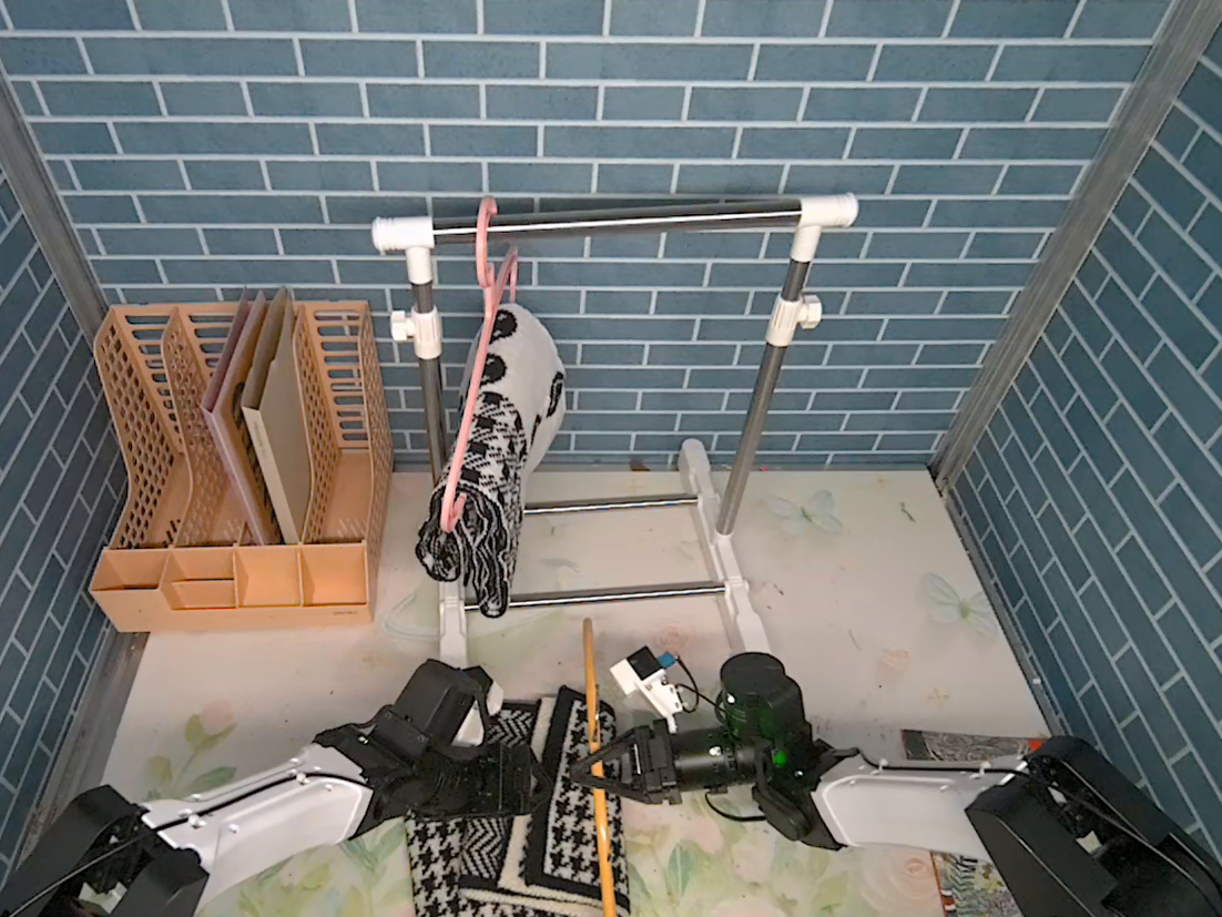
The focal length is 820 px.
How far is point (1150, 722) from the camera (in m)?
0.874
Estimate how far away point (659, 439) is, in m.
1.230
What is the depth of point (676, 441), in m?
1.227
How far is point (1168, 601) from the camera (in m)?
0.844
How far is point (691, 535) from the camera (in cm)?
116.1
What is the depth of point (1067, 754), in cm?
51.2
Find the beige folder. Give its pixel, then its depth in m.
(277, 430), 0.898 m
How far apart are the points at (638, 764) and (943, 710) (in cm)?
45.6
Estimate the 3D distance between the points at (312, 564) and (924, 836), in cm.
74.6
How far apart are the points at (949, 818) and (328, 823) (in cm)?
42.4
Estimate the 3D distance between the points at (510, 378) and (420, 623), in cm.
36.2
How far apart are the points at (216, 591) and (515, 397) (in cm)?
46.4
